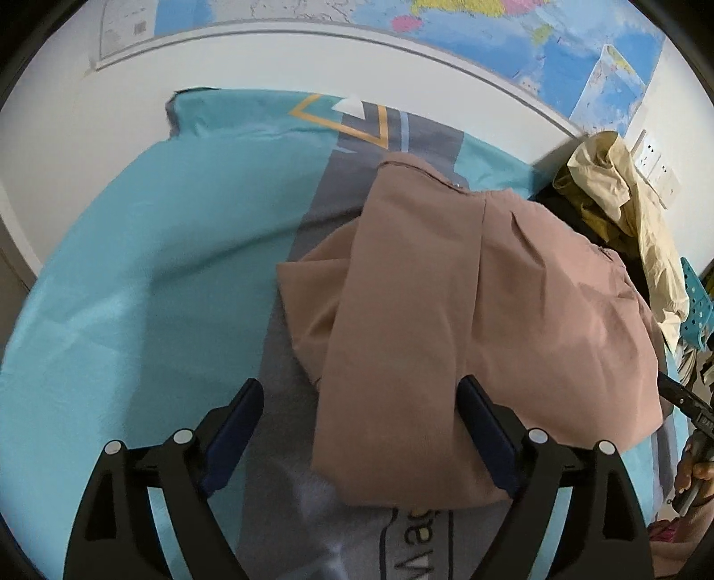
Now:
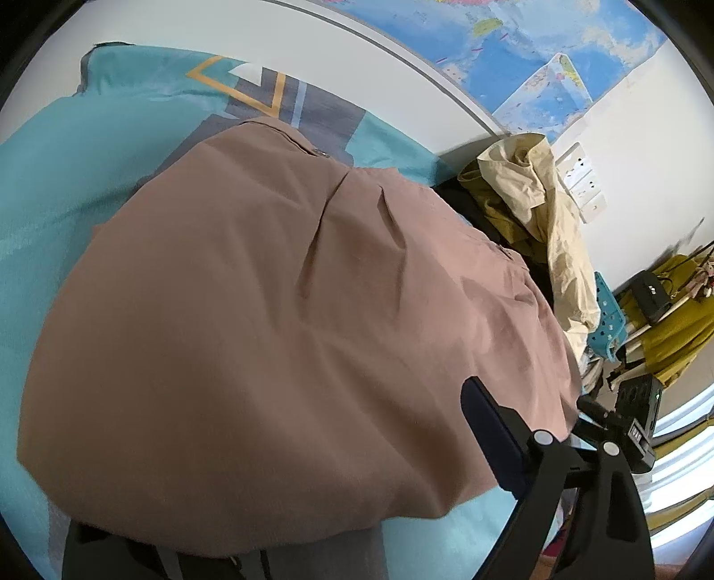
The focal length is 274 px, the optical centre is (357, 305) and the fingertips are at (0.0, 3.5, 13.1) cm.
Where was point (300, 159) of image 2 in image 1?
[450, 197]
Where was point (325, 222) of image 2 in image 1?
[483, 253]
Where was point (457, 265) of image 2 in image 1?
[575, 272]
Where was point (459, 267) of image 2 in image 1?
[577, 274]
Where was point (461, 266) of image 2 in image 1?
[577, 273]
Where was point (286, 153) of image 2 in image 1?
[436, 192]
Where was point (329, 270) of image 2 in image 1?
[492, 293]
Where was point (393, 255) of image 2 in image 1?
[537, 273]
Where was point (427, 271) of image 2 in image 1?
[560, 282]
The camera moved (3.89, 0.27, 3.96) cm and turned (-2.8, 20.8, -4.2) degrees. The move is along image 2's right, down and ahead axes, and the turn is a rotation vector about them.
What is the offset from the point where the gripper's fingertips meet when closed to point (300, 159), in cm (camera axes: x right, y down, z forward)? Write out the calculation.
Same point in image 1: (450, 197)
Lens distortion: too large to triangulate
Depth by eye ≈ 15.0 cm
Right of the camera ≈ -3.5 cm
Down from the camera ≈ -9.1 cm
From the fingertips = (right, down, depth) − fingertips = (-3.5, -9.1, 15.0) − (0.0, 3.5, 13.1) = (-3.5, -12.6, 1.9) cm
Would the fingertips close on that exact spot? no
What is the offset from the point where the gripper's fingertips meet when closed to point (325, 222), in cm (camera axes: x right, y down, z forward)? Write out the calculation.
Same point in image 1: (483, 253)
Lens distortion: too large to triangulate
Depth by eye ≈ 14.1 cm
Right of the camera ≈ -1.8 cm
Down from the camera ≈ -4.4 cm
From the fingertips = (right, down, depth) − fingertips = (-1.8, -4.4, 14.1) − (0.0, 3.5, 13.1) = (-1.8, -7.9, 1.0) cm
Would the fingertips close on that exact spot? no
